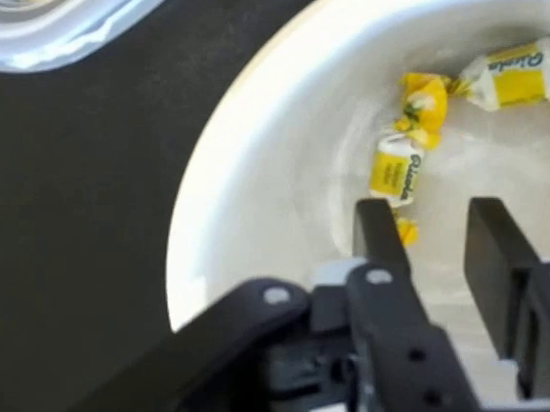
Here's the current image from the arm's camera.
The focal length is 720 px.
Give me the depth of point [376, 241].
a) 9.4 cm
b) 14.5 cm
b
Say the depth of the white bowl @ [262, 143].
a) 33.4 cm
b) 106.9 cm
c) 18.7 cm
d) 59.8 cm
c
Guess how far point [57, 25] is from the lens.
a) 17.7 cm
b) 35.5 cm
a
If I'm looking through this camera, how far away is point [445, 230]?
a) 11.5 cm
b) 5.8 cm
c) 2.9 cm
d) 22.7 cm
d
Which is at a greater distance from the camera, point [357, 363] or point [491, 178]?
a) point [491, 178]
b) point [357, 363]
a
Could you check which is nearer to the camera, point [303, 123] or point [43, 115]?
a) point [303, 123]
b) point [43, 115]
a
